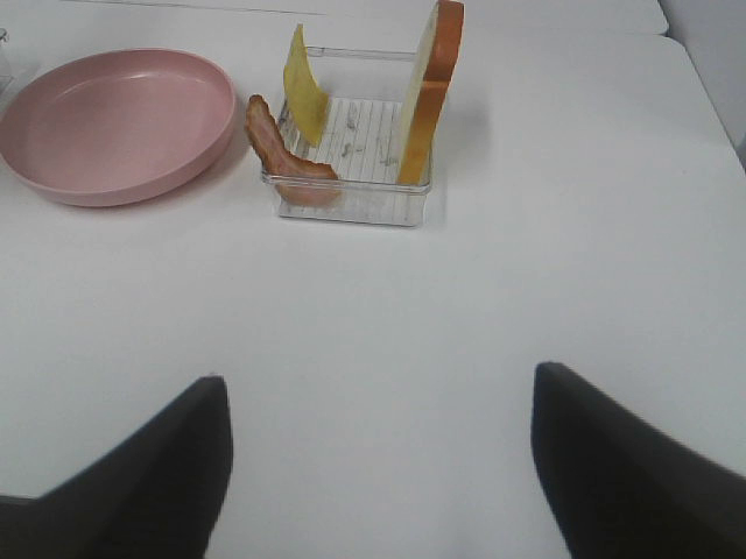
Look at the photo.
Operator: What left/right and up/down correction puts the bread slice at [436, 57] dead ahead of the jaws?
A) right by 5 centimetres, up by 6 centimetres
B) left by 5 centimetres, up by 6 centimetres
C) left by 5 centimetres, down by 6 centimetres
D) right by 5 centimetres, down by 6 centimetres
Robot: A) right by 5 centimetres, up by 6 centimetres
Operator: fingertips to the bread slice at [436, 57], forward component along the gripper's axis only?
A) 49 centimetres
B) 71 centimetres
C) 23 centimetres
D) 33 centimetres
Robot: D) 33 centimetres
